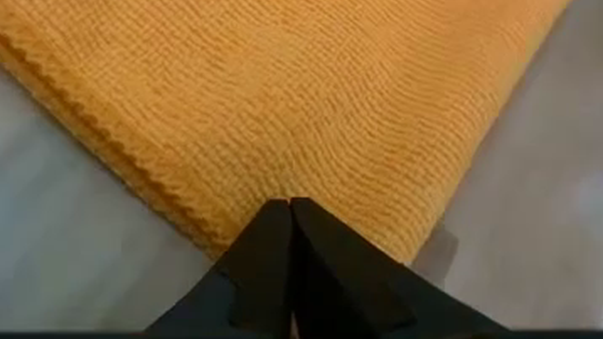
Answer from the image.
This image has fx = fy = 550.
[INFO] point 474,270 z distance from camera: 136 mm
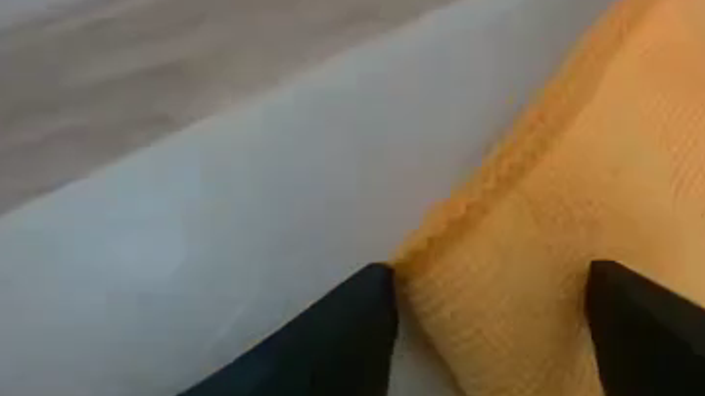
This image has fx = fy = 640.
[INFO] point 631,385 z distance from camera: 83 mm
